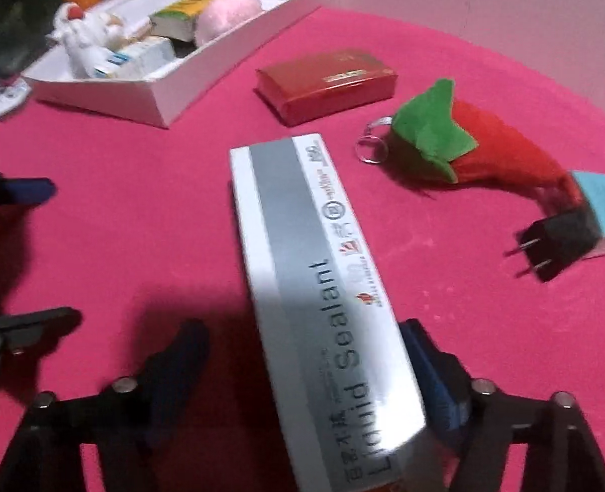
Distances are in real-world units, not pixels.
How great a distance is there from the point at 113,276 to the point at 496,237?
0.198 metres

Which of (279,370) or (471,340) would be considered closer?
(279,370)

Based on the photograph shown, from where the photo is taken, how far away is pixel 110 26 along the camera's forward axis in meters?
0.211

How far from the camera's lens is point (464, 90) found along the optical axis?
212 mm

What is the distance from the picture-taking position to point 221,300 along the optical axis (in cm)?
12.8

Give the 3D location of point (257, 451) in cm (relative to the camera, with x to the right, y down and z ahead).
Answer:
(-1.7, 7.7, 9.7)

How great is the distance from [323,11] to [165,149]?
0.289m

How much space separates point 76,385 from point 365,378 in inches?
5.12

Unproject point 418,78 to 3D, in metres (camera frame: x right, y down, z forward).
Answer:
(0.096, -0.138, 0.217)

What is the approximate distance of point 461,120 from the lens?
0.404 feet

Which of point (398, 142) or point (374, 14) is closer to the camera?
point (398, 142)

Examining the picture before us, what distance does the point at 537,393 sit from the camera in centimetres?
9.8

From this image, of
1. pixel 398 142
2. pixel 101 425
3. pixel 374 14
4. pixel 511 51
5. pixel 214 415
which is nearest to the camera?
pixel 101 425

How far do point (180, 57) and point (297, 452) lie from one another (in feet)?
1.009

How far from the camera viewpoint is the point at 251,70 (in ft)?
0.728

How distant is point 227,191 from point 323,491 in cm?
14.1

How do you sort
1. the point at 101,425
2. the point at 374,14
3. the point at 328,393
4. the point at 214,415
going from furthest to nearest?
the point at 374,14
the point at 214,415
the point at 328,393
the point at 101,425

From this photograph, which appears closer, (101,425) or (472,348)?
(101,425)

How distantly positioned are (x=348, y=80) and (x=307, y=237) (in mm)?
122

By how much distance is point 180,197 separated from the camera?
15.7 cm

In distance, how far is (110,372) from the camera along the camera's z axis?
11.1 cm

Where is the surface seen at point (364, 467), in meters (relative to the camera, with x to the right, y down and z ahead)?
(0.017, 0.062, 0.069)

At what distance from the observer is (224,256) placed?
0.139 m
